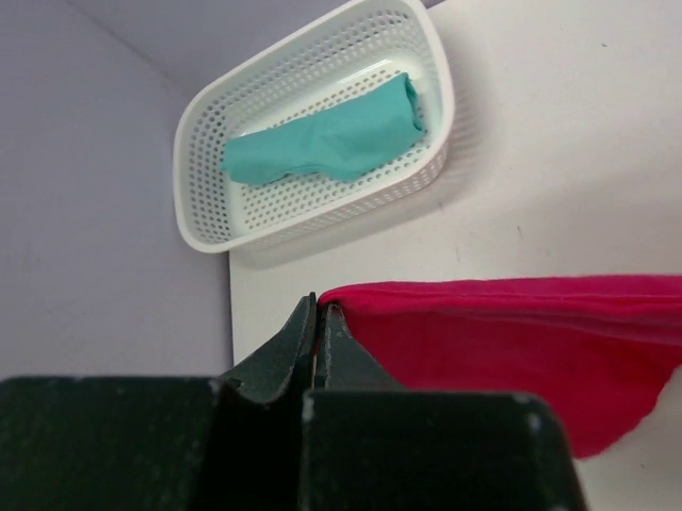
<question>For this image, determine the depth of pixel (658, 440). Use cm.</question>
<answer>33.3 centimetres</answer>
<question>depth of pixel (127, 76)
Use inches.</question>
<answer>20.6 inches</answer>
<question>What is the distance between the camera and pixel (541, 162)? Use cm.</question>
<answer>42.1 centimetres</answer>
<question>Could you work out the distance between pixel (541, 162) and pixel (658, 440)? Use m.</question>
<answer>0.265 metres</answer>
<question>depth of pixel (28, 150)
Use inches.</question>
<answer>15.3 inches</answer>
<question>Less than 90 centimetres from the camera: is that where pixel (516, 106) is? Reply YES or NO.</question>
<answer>YES</answer>
